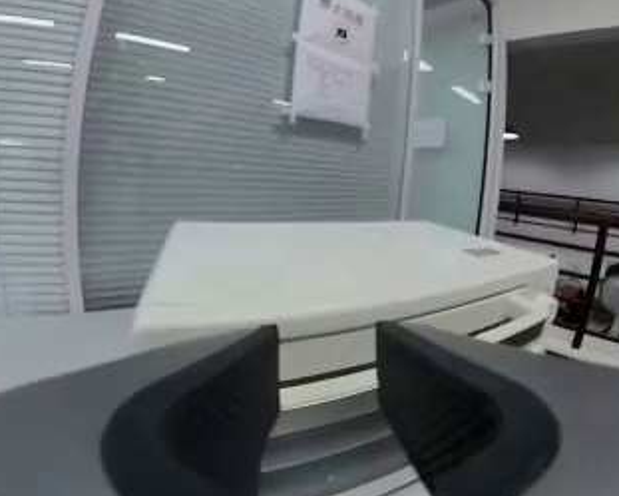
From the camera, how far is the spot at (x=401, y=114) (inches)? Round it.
The spot at (x=401, y=114) sits 41 in from the camera.
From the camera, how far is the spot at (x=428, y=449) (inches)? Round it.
The spot at (x=428, y=449) sits 3 in from the camera.
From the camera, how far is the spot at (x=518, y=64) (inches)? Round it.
The spot at (x=518, y=64) sits 135 in from the camera.
